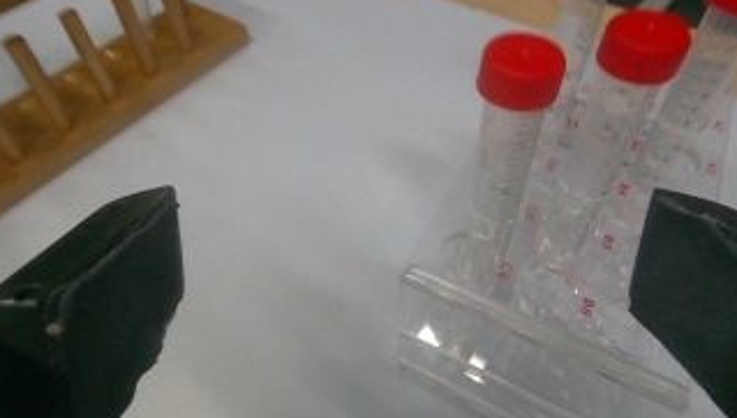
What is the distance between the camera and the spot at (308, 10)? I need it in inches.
14.8 in.
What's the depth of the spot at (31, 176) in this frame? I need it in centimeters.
That's 26.5 cm.
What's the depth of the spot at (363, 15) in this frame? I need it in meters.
It's roughly 0.369 m from the lens.
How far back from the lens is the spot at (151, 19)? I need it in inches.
Approximately 13.3 in.
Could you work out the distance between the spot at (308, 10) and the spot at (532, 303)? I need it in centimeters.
Straight line: 30.6 cm.
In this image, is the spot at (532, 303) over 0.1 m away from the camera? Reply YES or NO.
YES.
